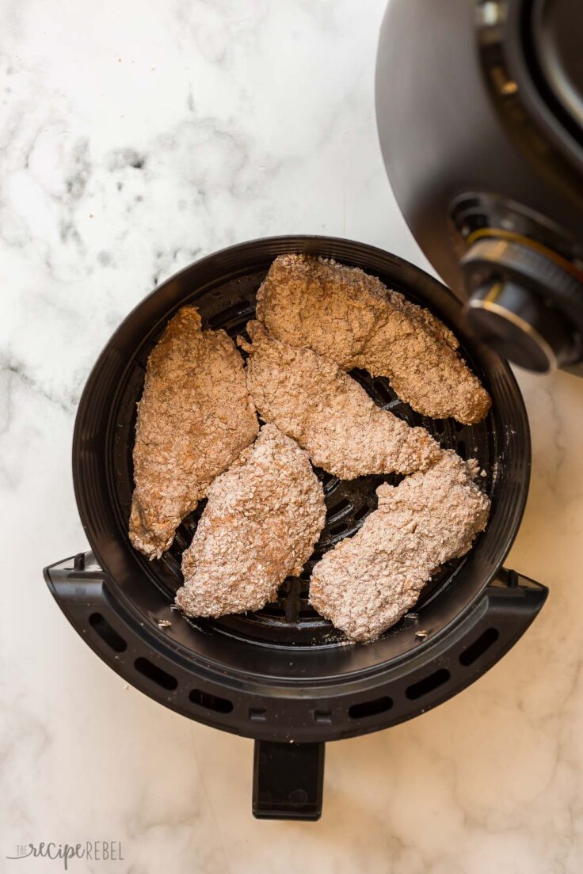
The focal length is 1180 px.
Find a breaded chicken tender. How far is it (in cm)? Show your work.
Location: (185, 427)
Opposite edges: (152, 556), (210, 331)
Apparent size = √((210 - 152)² + (556 - 331)²) = 232 px
Actual size ≈ 12.3 cm
Distance from the camera = focal length × actual size / apparent size = 1180 × 12.3 / 232 = 62.6 cm
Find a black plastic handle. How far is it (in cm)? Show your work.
Location: (279, 706)
Opposite edges: (97, 654), (489, 668)
Apparent size = √((489 - 97)² + (668 - 654)²) = 392 px
Actual size ≈ 19.0 cm
Distance from the camera = focal length × actual size / apparent size = 1180 × 19.0 / 392 = 57.2 cm
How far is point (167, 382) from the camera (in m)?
0.62
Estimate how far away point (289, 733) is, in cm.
56.9
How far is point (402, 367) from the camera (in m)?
0.62
